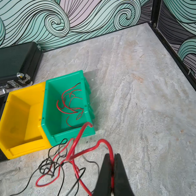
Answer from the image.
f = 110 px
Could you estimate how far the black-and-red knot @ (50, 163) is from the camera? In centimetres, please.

32.2

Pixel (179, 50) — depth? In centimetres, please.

42.5

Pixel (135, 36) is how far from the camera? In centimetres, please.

49.0

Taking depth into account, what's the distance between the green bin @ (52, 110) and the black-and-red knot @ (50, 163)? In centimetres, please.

13.4

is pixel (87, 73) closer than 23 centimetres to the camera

No

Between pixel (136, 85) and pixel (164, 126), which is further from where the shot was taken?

pixel (136, 85)

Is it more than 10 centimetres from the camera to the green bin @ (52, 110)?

Yes

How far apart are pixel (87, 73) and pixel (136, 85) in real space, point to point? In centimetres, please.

20.4

